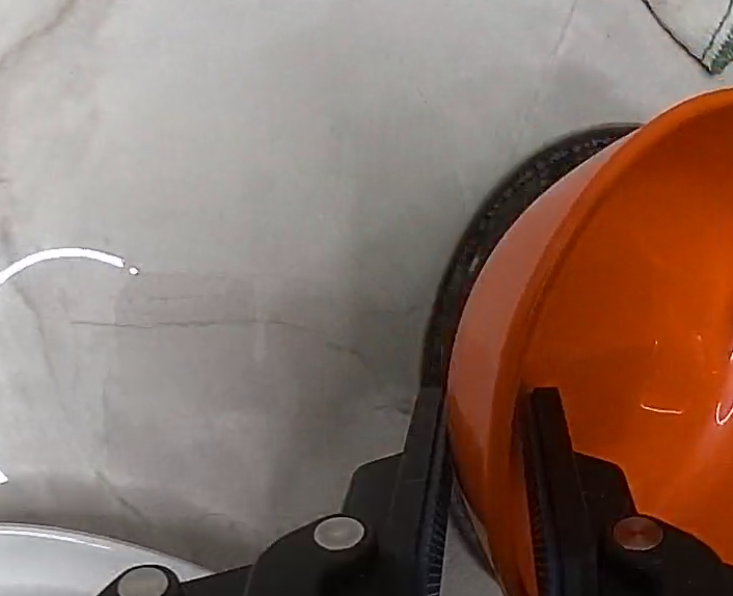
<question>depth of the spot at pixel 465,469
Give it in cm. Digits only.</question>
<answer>10.1</answer>
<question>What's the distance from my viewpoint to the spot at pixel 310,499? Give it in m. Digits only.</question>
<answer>0.194</answer>
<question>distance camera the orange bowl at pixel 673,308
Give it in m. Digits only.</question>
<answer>0.133</answer>
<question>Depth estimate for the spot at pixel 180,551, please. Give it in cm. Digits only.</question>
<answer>18.2</answer>
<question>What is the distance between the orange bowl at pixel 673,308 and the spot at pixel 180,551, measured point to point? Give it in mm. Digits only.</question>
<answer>157</answer>
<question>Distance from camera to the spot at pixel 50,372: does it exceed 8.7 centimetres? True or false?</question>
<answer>True</answer>
